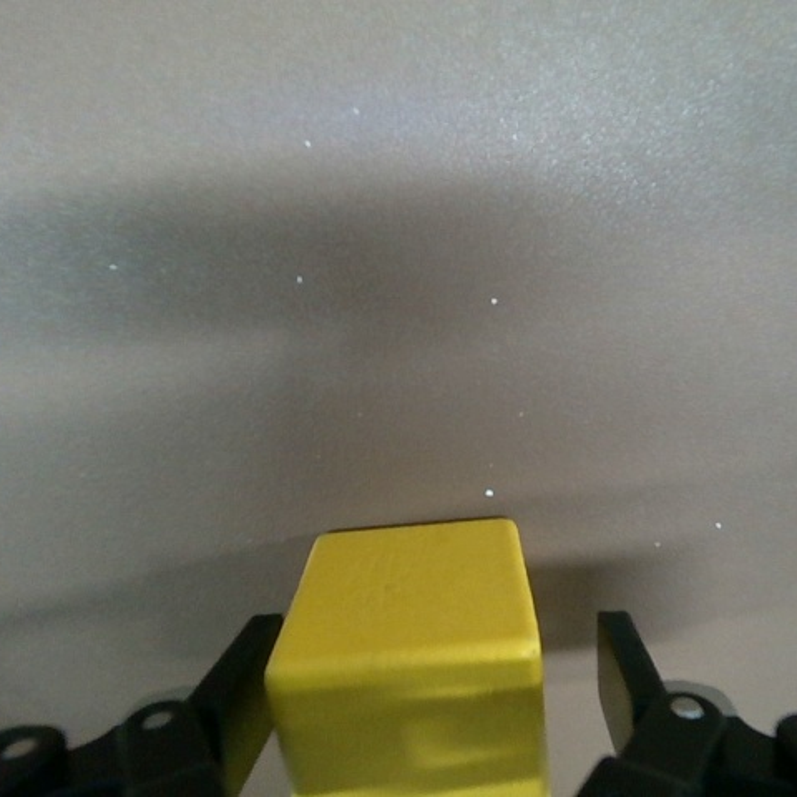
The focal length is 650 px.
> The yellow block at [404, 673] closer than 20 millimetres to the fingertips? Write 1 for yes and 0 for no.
0
